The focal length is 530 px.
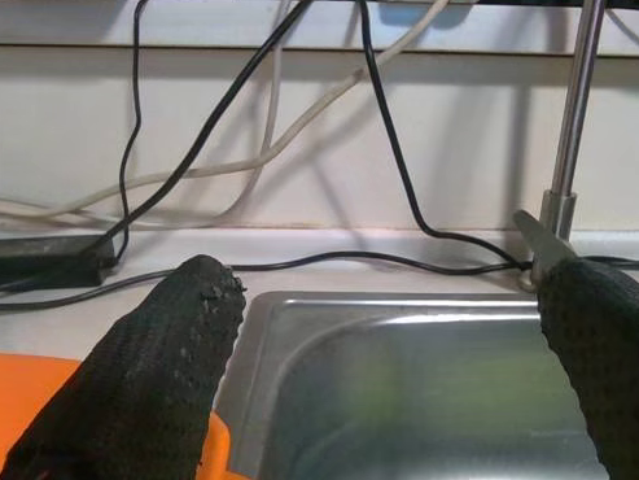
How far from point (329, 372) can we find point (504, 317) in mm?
157

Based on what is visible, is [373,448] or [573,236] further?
[573,236]

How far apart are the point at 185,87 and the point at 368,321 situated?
26.1cm

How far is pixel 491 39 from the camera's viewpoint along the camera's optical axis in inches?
16.94

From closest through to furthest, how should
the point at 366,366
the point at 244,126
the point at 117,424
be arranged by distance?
the point at 117,424, the point at 366,366, the point at 244,126

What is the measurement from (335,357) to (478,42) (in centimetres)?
28.5

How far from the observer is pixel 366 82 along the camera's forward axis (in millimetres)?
472

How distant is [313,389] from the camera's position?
38.0 centimetres

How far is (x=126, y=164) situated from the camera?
1.614ft

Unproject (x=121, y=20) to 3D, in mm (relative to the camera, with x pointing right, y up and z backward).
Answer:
(-161, 179, -438)

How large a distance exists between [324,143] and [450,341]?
21.5 cm

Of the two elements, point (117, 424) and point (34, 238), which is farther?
point (34, 238)

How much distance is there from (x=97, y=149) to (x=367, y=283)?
0.278 metres

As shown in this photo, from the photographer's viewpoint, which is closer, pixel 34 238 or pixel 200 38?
pixel 200 38

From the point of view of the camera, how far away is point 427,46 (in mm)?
433

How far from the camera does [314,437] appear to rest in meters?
0.380

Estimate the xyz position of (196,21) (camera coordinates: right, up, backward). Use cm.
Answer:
(-10.0, 17.8, -43.4)

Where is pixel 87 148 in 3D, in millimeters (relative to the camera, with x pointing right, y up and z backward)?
(-213, 84, -496)

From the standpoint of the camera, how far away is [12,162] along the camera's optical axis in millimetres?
505

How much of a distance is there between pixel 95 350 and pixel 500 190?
48.3cm

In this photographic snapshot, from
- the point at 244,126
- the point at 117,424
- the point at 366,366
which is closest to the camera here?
the point at 117,424

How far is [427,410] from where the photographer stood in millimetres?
447

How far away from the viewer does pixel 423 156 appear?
19.47 inches
